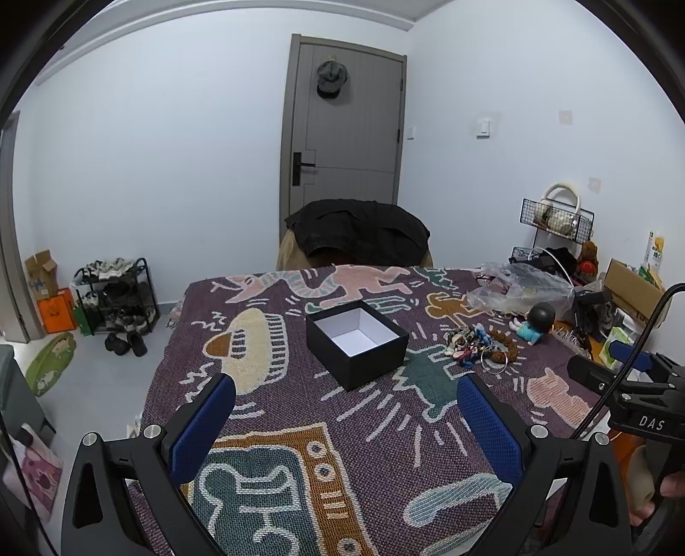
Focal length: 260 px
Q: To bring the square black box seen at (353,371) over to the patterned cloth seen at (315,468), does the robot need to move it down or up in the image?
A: down
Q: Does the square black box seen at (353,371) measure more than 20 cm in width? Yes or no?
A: no
